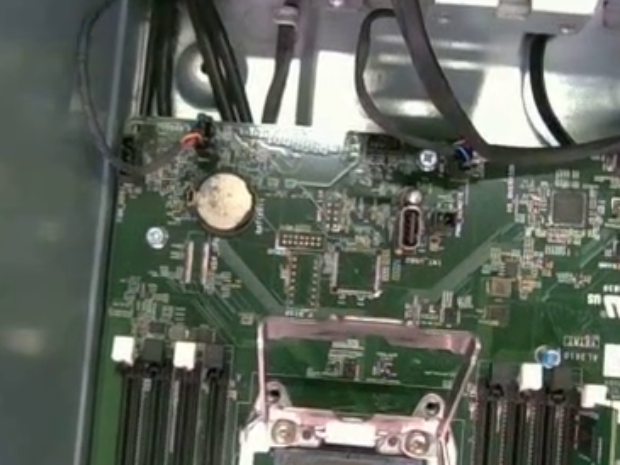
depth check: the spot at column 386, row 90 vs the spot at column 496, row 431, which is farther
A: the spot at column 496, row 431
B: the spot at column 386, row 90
B
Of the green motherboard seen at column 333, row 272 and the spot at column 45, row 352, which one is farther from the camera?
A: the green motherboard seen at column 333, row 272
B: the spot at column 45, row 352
A
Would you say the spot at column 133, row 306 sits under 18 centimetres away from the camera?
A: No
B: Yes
A
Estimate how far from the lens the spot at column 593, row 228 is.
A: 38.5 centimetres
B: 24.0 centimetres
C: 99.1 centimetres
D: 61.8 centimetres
B
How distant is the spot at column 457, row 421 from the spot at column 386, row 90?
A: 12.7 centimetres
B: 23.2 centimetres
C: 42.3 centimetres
A
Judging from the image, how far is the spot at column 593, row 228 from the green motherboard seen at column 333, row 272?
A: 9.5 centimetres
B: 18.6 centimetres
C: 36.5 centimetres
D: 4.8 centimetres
A
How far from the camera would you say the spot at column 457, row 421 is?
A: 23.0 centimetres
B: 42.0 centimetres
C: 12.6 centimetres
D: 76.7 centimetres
A
